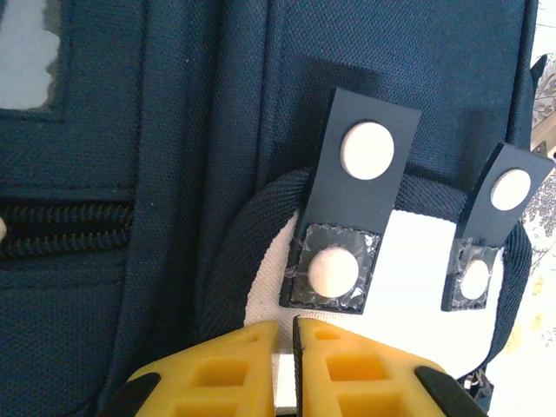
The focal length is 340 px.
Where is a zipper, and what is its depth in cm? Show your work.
Pixel: (39, 229)
Opposite edges: (65, 204), (66, 253)
Apparent size = √((66 − 65)² + (253 − 204)²) = 49 px
Physical size ≈ 1.1 cm
Distance = focal length × physical size / apparent size = 340 × 1.1 / 49 = 7.6 cm
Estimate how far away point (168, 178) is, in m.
0.081
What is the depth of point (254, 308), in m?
0.087
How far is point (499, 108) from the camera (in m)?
0.123
